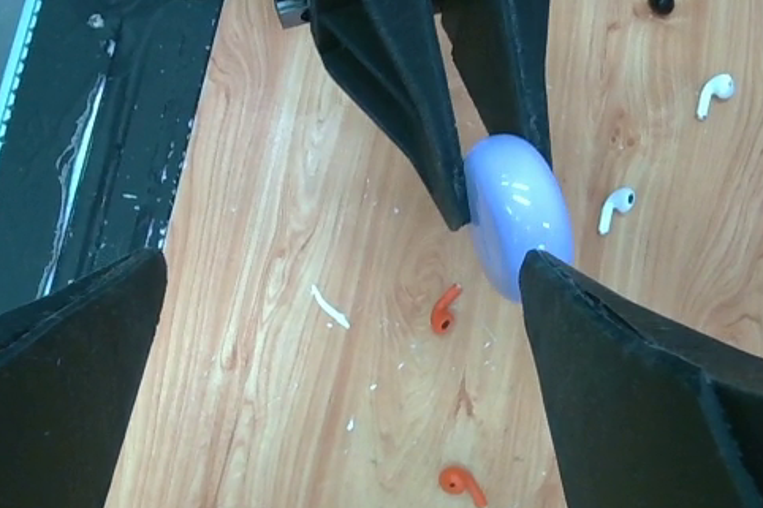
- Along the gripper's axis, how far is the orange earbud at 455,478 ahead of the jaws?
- 0.021 meters
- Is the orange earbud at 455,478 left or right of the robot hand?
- right
